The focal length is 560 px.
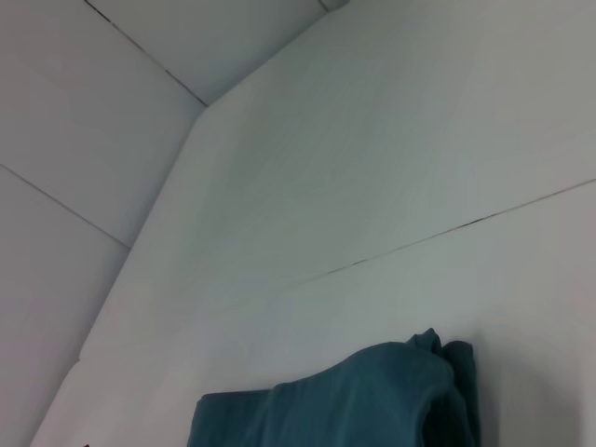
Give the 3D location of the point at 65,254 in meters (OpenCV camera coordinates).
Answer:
(-0.399, 0.049, 0.952)

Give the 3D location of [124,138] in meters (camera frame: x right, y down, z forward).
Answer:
(-0.342, -0.167, 1.084)

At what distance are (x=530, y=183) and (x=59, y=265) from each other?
788mm

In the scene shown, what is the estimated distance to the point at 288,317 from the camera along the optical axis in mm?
518

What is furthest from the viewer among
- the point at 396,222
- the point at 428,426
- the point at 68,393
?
the point at 68,393

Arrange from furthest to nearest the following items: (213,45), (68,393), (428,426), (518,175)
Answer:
(213,45) → (68,393) → (518,175) → (428,426)

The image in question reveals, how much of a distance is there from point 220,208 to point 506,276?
51.5 cm

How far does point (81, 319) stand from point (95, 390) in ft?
0.708

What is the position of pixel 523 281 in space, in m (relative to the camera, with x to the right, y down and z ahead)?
(0.136, 0.035, 0.350)

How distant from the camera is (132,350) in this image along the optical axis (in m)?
0.747

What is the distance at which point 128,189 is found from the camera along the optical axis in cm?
106.4

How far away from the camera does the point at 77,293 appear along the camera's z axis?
95.0cm

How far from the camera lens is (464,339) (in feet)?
1.171

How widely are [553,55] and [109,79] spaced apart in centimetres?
86.3

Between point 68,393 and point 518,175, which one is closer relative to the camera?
point 518,175

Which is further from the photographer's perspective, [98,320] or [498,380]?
[98,320]

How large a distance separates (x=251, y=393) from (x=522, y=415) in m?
0.242

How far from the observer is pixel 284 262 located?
58.2cm

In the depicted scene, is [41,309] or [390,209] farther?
[41,309]

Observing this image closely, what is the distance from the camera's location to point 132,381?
2.263 ft

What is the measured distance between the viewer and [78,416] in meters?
0.751

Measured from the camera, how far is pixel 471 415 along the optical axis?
0.316 meters

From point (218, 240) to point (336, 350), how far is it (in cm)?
34.3
